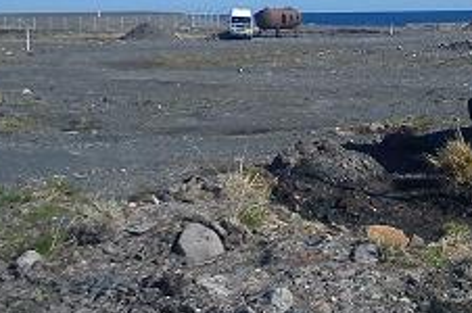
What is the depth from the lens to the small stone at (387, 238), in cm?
792.6
